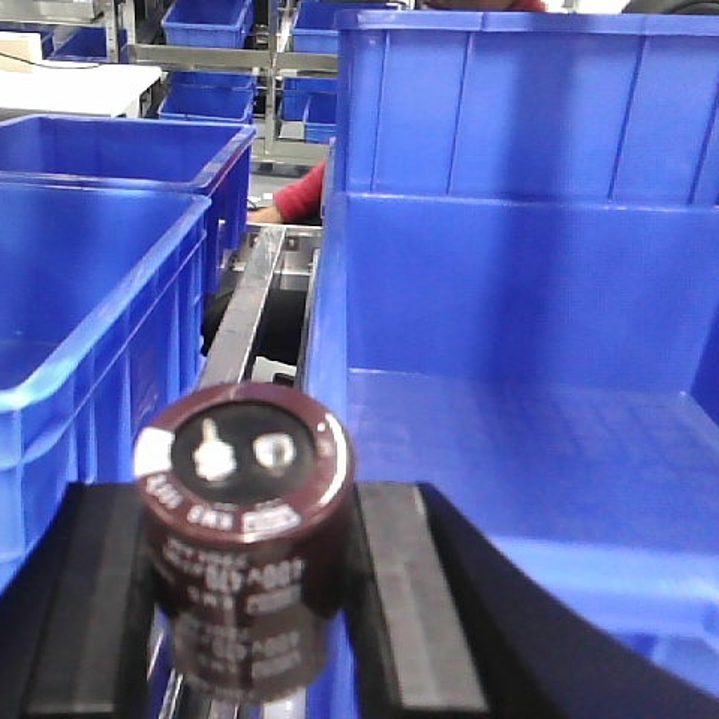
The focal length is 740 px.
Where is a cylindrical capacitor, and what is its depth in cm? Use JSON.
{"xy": [243, 468], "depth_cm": 9.7}
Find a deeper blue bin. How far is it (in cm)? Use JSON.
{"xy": [36, 149], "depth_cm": 104.7}
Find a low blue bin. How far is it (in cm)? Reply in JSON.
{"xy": [516, 355], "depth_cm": 64.7}
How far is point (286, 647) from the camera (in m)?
0.099
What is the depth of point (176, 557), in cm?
9.2
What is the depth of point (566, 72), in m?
0.579
